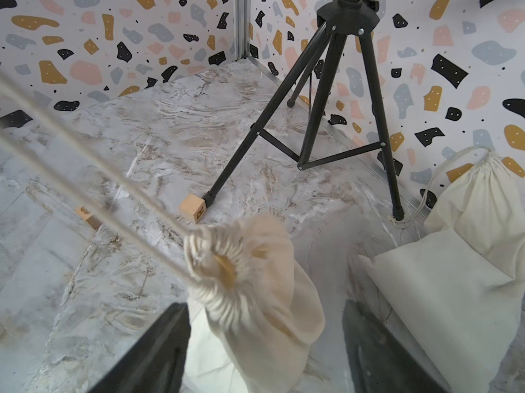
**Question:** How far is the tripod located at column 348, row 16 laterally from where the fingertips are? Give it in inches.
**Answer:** Right by 3.2 in.

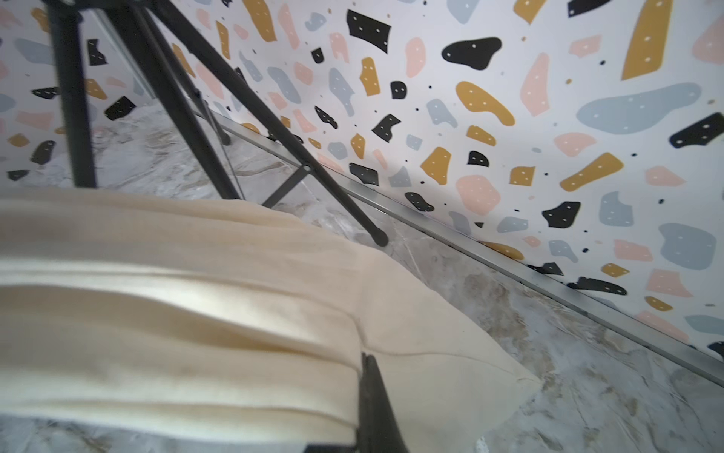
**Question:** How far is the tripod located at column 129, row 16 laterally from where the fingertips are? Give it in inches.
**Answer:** Left by 5.7 in.

